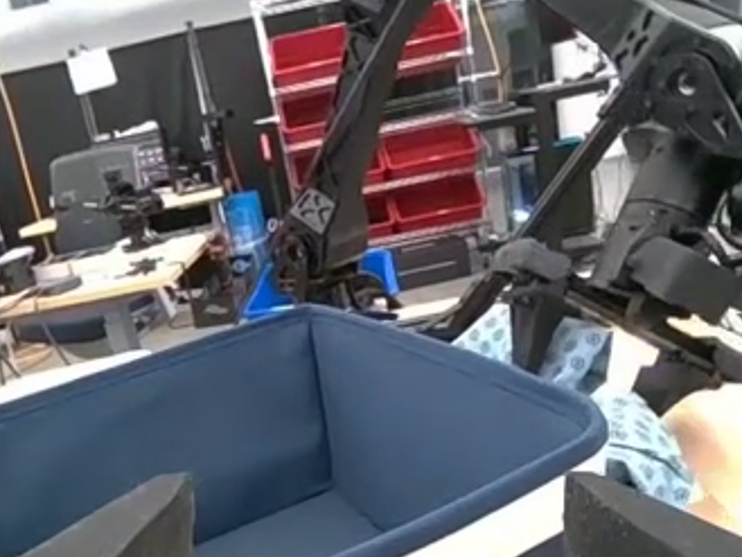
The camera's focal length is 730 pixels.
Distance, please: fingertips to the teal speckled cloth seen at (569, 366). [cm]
40.3
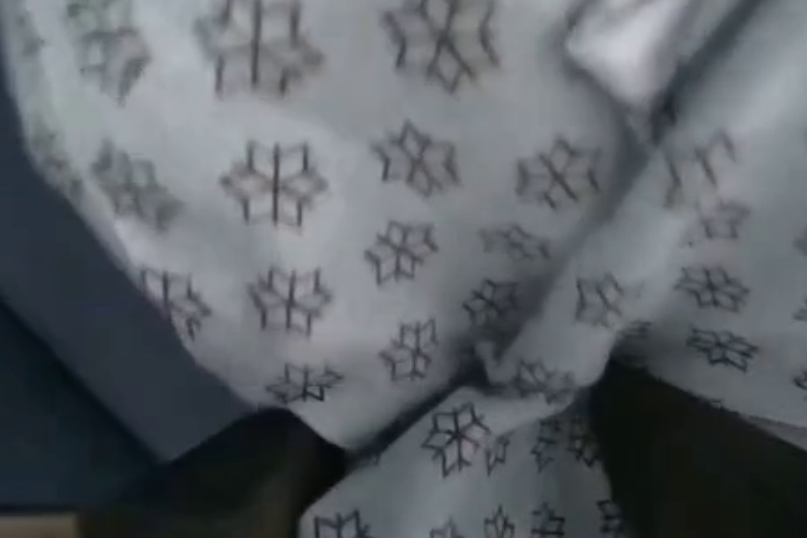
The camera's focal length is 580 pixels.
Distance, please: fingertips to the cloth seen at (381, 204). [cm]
4.4
